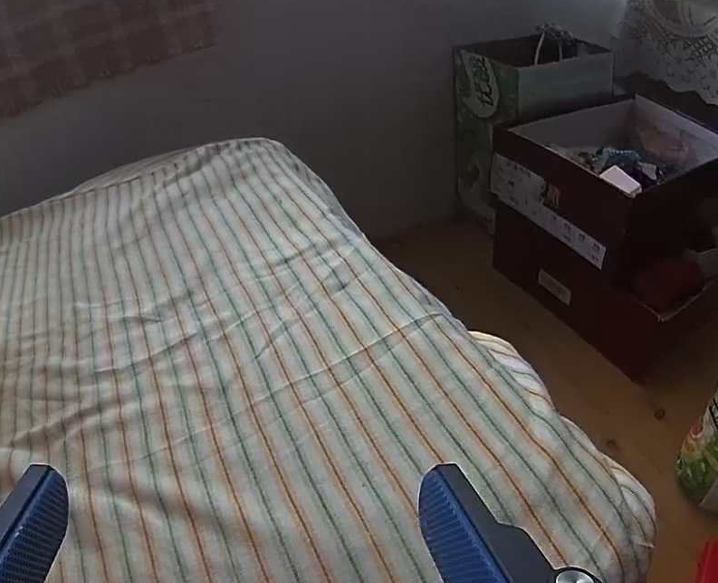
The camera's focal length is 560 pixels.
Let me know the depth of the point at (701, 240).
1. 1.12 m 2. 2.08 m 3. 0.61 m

3

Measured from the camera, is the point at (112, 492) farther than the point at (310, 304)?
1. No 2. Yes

1

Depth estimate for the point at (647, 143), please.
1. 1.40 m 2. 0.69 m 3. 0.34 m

2

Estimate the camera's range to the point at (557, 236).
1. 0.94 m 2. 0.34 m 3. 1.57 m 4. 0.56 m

4

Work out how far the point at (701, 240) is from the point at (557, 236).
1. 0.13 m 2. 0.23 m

2

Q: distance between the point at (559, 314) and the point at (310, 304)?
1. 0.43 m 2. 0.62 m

1

